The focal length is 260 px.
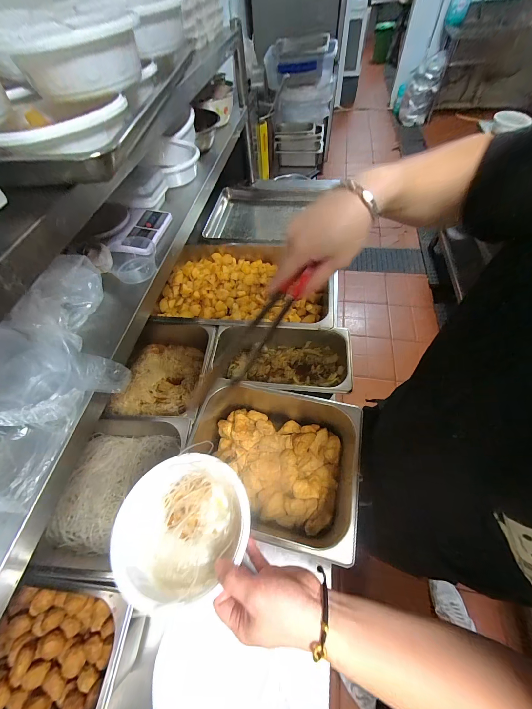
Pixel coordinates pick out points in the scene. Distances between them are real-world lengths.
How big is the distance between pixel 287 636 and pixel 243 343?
512mm

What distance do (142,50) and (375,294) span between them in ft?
5.386

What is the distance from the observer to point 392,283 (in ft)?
6.034

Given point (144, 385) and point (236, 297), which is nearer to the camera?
point (144, 385)

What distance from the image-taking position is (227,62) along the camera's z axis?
3.574 ft

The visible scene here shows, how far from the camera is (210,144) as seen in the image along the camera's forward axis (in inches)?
34.03

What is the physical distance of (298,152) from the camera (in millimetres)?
1683

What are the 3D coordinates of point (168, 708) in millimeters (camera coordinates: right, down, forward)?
(-122, 443, 330)

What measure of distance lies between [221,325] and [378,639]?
57.0 centimetres

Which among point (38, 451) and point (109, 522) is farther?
point (109, 522)

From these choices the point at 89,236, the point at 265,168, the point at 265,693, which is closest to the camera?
the point at 265,693

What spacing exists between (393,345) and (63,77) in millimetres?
1652

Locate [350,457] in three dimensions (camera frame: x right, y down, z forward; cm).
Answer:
(18.1, 22.1, 56.2)

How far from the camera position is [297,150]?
1.674m

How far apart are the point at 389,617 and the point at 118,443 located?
1.912ft

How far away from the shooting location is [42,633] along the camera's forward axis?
1.378 feet

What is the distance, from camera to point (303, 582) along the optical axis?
0.285 metres

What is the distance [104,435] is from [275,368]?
43.8cm

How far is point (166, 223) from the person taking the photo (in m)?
0.639

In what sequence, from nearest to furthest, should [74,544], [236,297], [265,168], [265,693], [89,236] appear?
[265,693] < [74,544] < [89,236] < [236,297] < [265,168]

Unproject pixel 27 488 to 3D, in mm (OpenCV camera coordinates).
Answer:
(-310, 174, 342)

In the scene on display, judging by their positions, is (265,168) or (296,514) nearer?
(296,514)

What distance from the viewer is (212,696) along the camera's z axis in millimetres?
345
